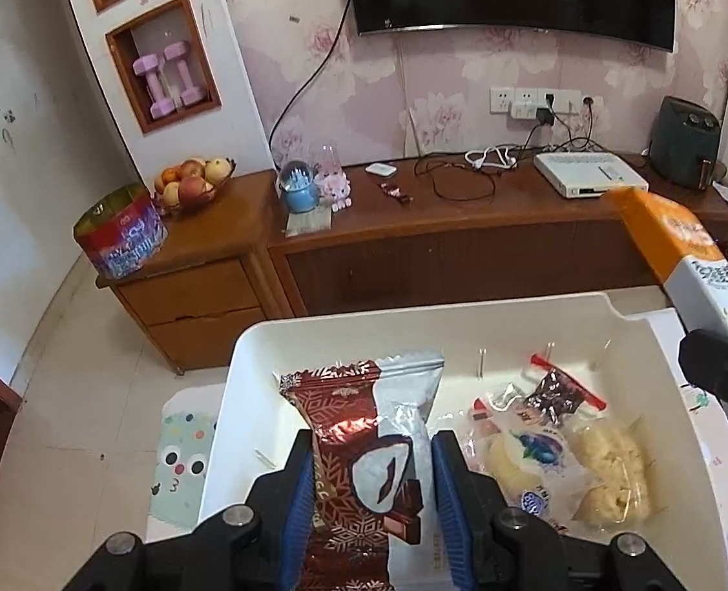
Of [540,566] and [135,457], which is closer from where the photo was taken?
[540,566]

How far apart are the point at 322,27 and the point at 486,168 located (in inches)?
26.60

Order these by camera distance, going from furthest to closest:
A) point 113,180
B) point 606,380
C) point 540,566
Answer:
point 113,180 > point 606,380 > point 540,566

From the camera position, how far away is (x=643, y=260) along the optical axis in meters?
1.107

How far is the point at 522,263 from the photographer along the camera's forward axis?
1.127 metres

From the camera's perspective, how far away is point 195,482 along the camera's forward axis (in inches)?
11.81

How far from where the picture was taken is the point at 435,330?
0.968 feet

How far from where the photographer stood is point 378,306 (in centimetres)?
126.0

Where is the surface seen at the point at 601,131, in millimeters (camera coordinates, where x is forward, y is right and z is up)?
(1183, 853, 627)

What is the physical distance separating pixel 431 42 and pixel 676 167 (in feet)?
3.005

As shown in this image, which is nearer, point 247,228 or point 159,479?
point 159,479

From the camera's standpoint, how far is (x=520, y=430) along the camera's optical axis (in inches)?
9.34

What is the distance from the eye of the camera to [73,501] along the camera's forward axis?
94.7cm

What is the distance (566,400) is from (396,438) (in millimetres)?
225

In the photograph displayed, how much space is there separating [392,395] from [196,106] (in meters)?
1.221

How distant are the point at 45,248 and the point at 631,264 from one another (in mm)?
2715

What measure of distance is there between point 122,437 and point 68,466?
0.293m

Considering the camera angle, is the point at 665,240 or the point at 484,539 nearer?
the point at 484,539

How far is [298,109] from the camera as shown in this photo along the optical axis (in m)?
1.171

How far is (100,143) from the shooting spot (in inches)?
84.77

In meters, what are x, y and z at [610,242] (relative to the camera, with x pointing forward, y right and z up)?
(1.060, 0.757, 0.184)

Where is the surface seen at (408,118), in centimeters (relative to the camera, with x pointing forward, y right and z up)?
(120.3, 14.1, 58.1)

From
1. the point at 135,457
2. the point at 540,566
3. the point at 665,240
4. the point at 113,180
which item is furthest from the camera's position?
the point at 113,180
